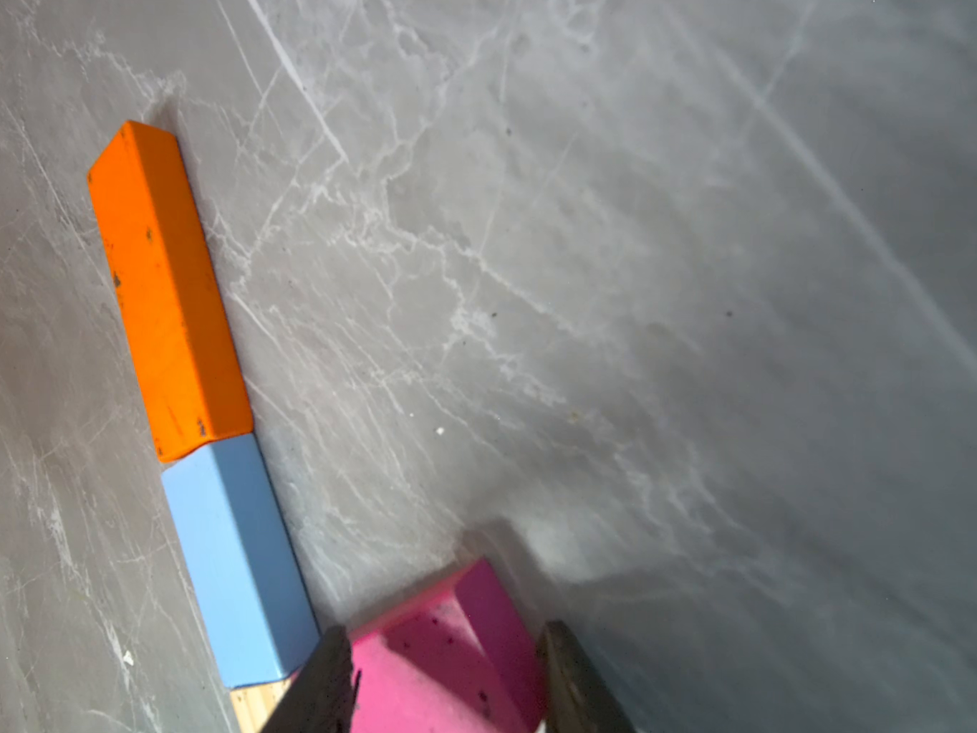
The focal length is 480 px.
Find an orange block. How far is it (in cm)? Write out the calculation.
Position in the image: (188, 374)
Edges: (124, 124), (206, 442)
Size in pixels = √((206 − 124)² + (442 − 124)²) = 328 px
True size ≈ 8.8 cm
Depth = focal length × true size ÷ size in pixels = 480 × 8.8 ÷ 328 = 12.9 cm
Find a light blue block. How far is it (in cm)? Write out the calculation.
Position in the image: (222, 502)
Edges: (191, 578), (290, 547)
Size in pixels = √((290 − 191)² + (578 − 547)²) = 104 px
True size ≈ 3.0 cm
Depth = focal length × true size ÷ size in pixels = 480 × 3.0 ÷ 104 = 13.8 cm
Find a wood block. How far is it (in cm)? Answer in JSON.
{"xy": [256, 699], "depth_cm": 12.9}
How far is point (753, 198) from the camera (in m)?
0.075
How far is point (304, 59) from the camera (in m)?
0.119
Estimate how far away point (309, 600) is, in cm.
13.4
